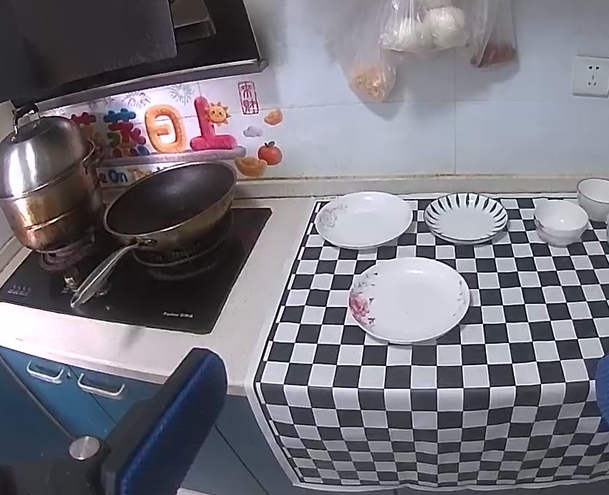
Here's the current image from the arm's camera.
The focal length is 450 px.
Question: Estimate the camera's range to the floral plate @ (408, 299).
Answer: approx. 78.0 centimeters

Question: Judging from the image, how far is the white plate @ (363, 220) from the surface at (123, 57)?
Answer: approx. 61.8 centimeters

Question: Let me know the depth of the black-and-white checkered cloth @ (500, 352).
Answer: approx. 64.5 centimeters

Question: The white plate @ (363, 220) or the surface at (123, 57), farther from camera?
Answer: the white plate @ (363, 220)

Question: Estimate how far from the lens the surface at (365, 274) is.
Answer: approx. 84.5 centimeters

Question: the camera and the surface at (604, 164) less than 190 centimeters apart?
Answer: yes

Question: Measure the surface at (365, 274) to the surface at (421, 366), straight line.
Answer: approx. 23.4 centimeters

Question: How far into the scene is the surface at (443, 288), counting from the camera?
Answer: approx. 78.4 centimeters

